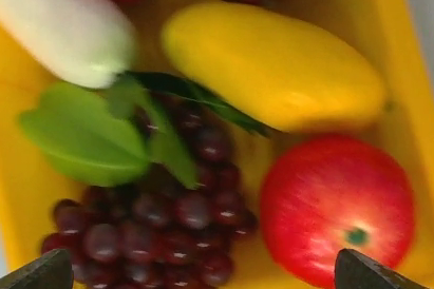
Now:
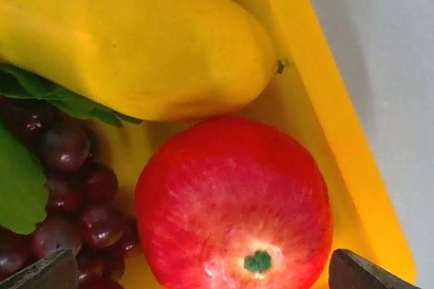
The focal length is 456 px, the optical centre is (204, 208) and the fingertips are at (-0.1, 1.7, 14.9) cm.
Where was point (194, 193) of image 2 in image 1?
[317, 178]
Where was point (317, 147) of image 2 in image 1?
[410, 166]
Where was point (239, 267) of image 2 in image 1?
[343, 239]
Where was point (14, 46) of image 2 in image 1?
[192, 65]
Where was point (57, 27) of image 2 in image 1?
[227, 55]
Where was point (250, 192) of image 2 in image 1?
[359, 184]
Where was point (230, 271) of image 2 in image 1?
[336, 241]
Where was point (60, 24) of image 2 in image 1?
[230, 53]
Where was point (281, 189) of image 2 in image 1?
[382, 185]
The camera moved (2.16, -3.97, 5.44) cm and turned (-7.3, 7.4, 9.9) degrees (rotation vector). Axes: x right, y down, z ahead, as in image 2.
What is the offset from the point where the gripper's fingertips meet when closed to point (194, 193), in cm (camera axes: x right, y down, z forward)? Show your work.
Same point in image 1: (317, 178)
Lens distortion: small
Without the rotation = (317, 178) rotated by (7.3, -7.4, -9.9) degrees = (246, 106)
Shift in y = 106 − 193 = -87 px
Pixels from centre = 106 − 208 = -102 px
Depth = (focal length × move down − pixels from centre × move ahead) / shift = (456 × (-3.97) − (-102) × 5.44) / (-87) = (-1810.32 − (-554.88)) / (-87) = -1255.44 / (-87) = 14.4 cm
Right of the camera = (x − centre x) × depth / focal length = (194 − 204) × 14.4 / 456 = -0.3 cm
Down from the camera = (y − centre y) × depth / focal length = (193 − 208) × 14.4 / 456 = -0.5 cm
From the fingertips = (right, down, depth) − fingertips = (-0.3, -0.5, 14.4) − (-0.1, 1.7, 14.9) = (-0.2, -2.2, -0.5) cm
If I closed now, would that point be between the fingertips? maybe
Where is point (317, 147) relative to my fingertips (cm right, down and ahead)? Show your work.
Same point in image 1: (410, 166)
Lens distortion: small
Without the rotation = (410, 166) rotated by (7.3, -7.4, -9.9) degrees = (332, 81)
Shift in y = 81 − 147 = -66 px
Pixels from centre = 81 − 208 = -127 px
Depth = (focal length × move down − pixels from centre × move ahead) / shift = (456 × (-3.97) − (-127) × 5.44) / (-66) = (-1810.32 − (-690.88)) / (-66) = -1119.44 / (-66) = 17.0 cm
Right of the camera = (x − centre x) × depth / focal length = (317 − 204) × 17.0 / 456 = 4.2 cm
Down from the camera = (y − centre y) × depth / focal length = (147 − 208) × 17.0 / 456 = -2.3 cm
From the fingertips = (right, down, depth) − fingertips = (4.2, -2.3, 17.0) − (-0.1, 1.7, 14.9) = (4.3, -4.0, 2.1) cm
If I closed now, would that point be between the fingertips? no
